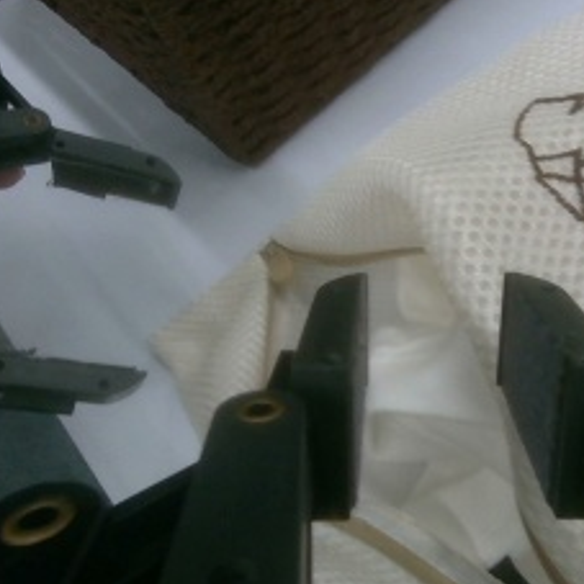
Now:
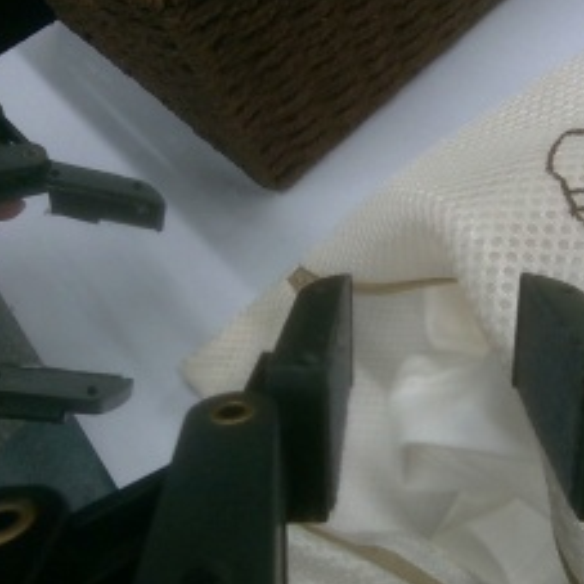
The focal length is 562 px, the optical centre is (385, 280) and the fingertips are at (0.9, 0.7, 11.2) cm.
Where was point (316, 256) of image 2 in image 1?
[288, 228]
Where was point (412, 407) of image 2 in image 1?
[382, 377]
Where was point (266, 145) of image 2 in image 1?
[238, 117]
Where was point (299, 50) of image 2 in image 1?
[271, 19]
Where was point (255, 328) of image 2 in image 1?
[227, 302]
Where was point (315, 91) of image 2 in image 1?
[287, 63]
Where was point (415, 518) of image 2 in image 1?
[385, 487]
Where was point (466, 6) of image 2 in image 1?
out of view
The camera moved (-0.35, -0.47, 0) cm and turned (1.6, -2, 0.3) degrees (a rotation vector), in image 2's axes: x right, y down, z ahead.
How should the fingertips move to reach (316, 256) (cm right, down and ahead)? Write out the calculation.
In image 1: (288, 228)
Lens distortion: small
With the camera's turn undone = (288, 228) rotated by (-1.6, 2, -0.3) degrees = (308, 244)
Parallax in y = 244 − 256 = -12 px
Pixels from centre = 244 − 280 = -36 px
Depth = (focal length × move down − pixels from centre × move ahead) ÷ parallax = (562 × (-0.47) − (-36) × 0) ÷ (-12) = (-264.14 − 0) ÷ (-12) = -264.14 ÷ (-12) = 22.0 cm
Right of the camera = (x − centre x) × depth ÷ focal length = (316 − 385) × 22.0 ÷ 562 = -2.7 cm
Down from the camera = (y − centre y) × depth ÷ focal length = (256 − 280) × 22.0 ÷ 562 = -0.9 cm
From the fingertips = (right, down, depth) − fingertips = (-2.7, -0.9, 22.0) − (0.9, 0.7, 11.2) = (-3.6, -1.6, 10.8) cm
Between the fingers? no
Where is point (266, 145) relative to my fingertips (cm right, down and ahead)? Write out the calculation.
In image 1: (238, 117)
Lens distortion: small
With the camera's turn undone = (238, 117) rotated by (-1.6, 2, -0.3) degrees = (259, 136)
Parallax in y = 136 − 145 = -9 px, too small to triangulate
Estimated depth ≈ 26.6 cm
Right of the camera = (x − centre x) × depth ÷ focal length = (266 − 385) × 26.6 ÷ 562 = -5.6 cm
Down from the camera = (y − centre y) × depth ÷ focal length = (145 − 280) × 26.6 ÷ 562 = -6.4 cm
From the fingertips = (right, down, depth) − fingertips = (-5.6, -6.4, 26.6) − (0.9, 0.7, 11.2) = (-6.5, -7.1, 15.4) cm
Between the fingers? no
